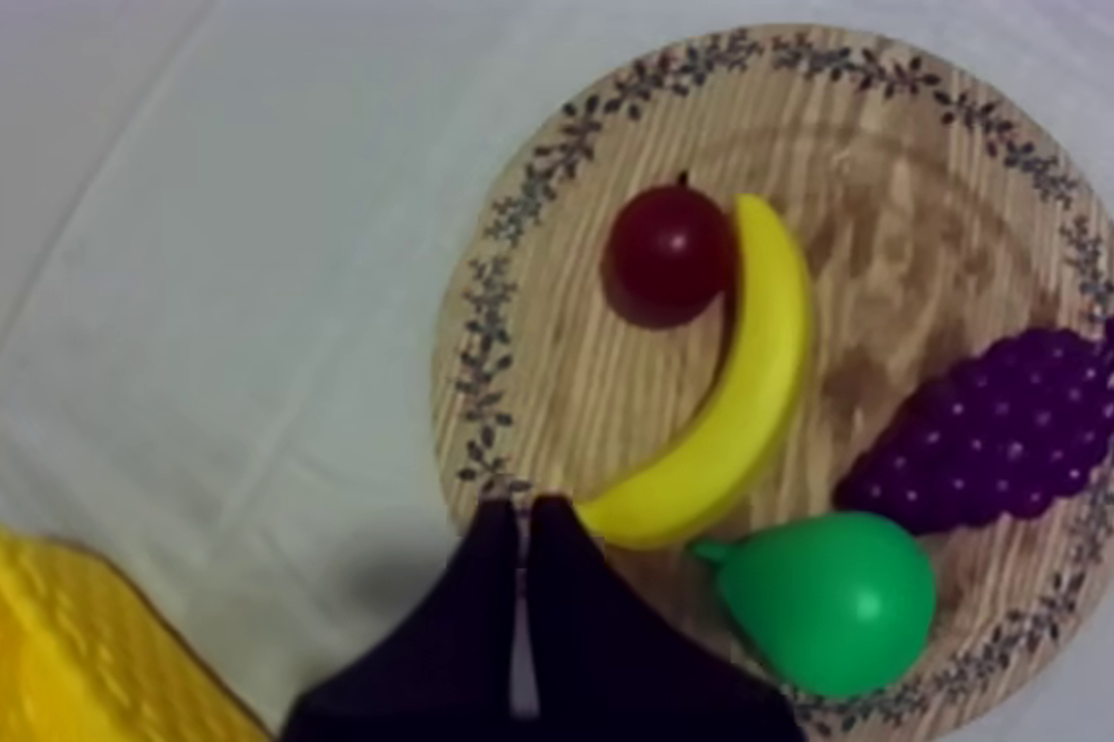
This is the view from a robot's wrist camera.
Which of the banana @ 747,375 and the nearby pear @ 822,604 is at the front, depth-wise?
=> nearby pear
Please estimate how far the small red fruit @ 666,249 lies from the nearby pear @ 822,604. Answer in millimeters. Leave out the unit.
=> 142
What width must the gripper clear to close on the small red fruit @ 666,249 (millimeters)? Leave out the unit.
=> 53
